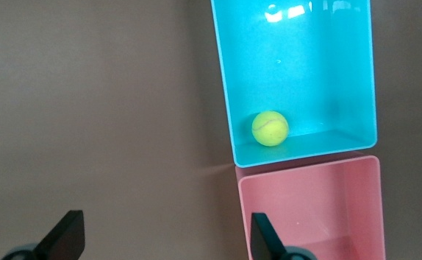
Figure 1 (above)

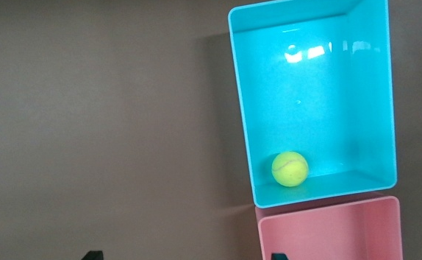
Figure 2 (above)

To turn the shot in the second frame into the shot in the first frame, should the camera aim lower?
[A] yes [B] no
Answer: [A] yes
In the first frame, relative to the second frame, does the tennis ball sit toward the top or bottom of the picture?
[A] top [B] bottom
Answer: [A] top
